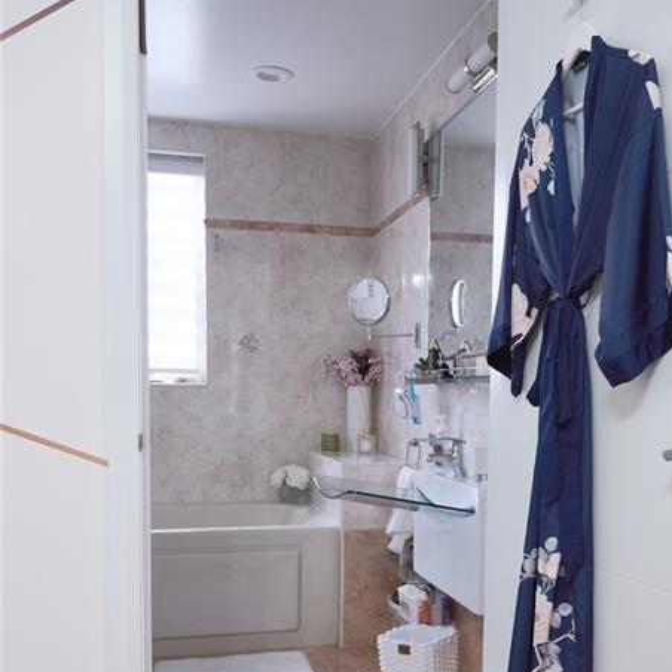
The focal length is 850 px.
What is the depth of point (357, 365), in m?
4.465
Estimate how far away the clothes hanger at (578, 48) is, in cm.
160.3
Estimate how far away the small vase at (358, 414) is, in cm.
443.4
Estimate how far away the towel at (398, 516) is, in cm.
339.1
